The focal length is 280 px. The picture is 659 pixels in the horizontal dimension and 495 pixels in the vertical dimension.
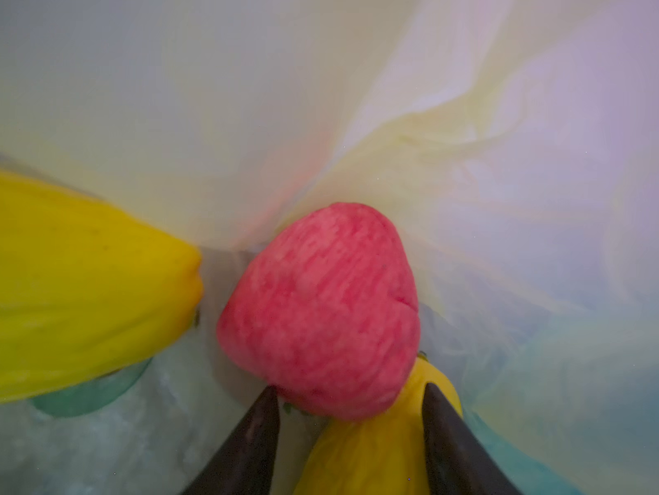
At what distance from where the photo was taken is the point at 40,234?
2.65 inches

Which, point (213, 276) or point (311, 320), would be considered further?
point (213, 276)

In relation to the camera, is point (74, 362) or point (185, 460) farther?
point (185, 460)

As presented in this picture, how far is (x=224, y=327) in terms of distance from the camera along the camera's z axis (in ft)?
0.292

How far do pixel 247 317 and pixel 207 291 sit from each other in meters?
0.040

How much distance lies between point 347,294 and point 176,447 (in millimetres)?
78

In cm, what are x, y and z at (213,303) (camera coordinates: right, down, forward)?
(-4.7, 2.1, 11.7)

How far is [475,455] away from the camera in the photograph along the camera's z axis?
6.3 centimetres

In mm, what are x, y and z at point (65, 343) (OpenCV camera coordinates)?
(-59, 20, 67)

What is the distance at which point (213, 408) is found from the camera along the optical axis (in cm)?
10.7

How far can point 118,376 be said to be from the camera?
100 millimetres

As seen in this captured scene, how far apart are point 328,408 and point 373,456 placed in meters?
0.019

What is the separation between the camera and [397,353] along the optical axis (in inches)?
3.29

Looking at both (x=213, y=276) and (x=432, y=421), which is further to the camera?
(x=213, y=276)

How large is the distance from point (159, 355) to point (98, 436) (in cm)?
2.5

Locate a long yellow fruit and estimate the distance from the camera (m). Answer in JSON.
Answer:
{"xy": [58, 287], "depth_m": 0.066}

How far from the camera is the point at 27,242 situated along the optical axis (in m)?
0.065

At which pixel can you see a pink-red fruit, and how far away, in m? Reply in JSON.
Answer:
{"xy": [318, 312], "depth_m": 0.082}

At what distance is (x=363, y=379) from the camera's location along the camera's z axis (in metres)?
0.079
